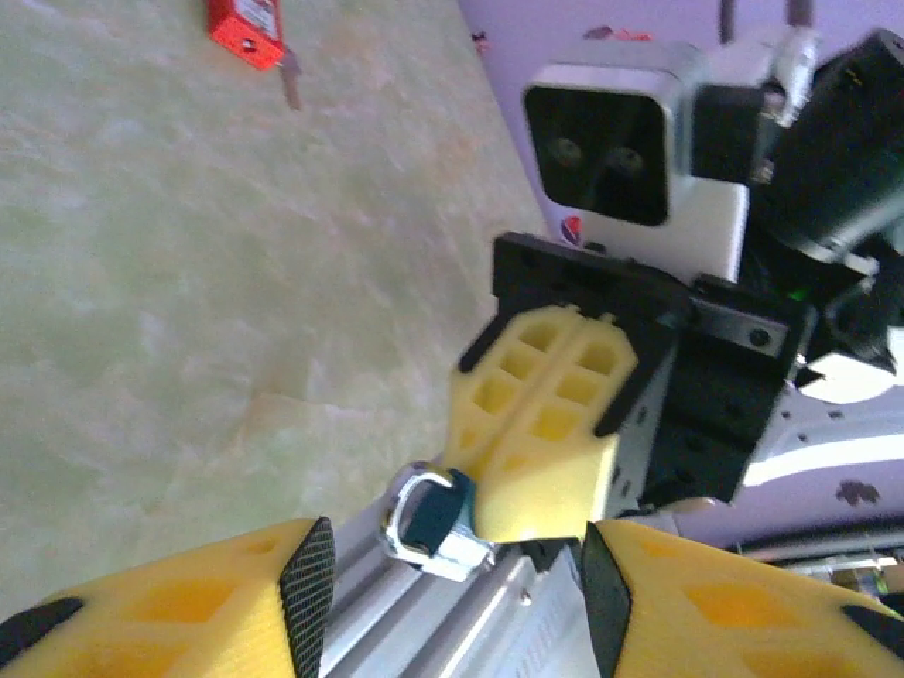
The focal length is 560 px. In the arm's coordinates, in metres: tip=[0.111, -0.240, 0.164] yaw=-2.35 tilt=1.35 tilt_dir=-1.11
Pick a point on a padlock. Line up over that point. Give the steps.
Padlock: at (427, 517)
Where the gripper would land: (48, 613)
Error right in the image ≈ 0.022 m
Error up in the image ≈ 0.010 m
Image right, in the arm's axes = (cos(yaw), sin(yaw)) = (cos(-2.35), sin(-2.35)) = (-0.703, -0.711)
Image up, in the arm's axes = (-sin(yaw), cos(yaw)) = (0.711, -0.703)
Move = error right · image right + error up · image up = 0.022 · (-0.703, -0.711) + 0.010 · (0.711, -0.703) = (-0.008, -0.023) m
Goal = tip + move = (0.111, -0.240) + (-0.008, -0.023) = (0.103, -0.263) m
Distance to move = √((-0.008)² + (-0.023)²) = 0.024 m
Lined up to begin with (within 0.02 m)? 0.024 ≥ 0.02, so no
